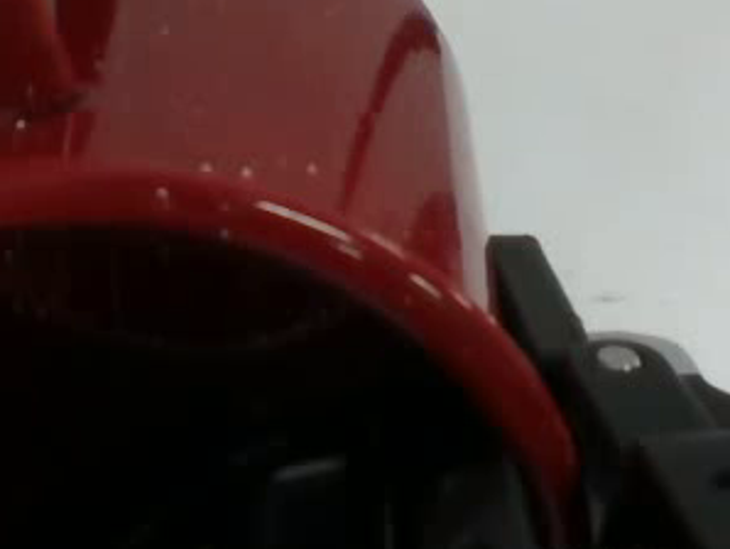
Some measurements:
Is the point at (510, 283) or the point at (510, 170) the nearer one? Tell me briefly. The point at (510, 283) is the nearer one.
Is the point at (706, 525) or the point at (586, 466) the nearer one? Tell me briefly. The point at (706, 525) is the nearer one.
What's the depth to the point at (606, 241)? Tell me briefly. Depth: 39.5 centimeters.
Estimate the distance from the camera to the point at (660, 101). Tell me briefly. About 44.1 centimeters.
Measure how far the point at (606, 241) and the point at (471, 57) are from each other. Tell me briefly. The distance is about 6.9 centimeters.
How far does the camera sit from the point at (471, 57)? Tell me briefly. Looks like 42.6 centimeters.
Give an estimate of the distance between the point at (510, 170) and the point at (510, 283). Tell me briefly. About 23.0 centimeters apart.
